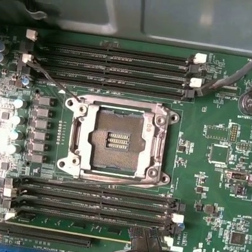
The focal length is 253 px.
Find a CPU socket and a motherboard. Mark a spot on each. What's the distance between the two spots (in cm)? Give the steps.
CPU socket: pixel (117, 143), depth: about 22.5 cm
Motherboard: pixel (215, 153), depth: about 22.5 cm
Gap across the image: about 8.9 cm
Depth gap = 22.5 - 22.5 = 0.0 cm
Distance = sqrt(gap across the image^2 + depth gap^2) = sqrt(8.9^2 + 0.0^2) = 8.9 cm
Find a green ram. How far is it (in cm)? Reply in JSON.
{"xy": [65, 222], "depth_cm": 21.8}
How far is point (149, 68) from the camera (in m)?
0.22
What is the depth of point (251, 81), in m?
0.22
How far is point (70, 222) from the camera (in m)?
0.22
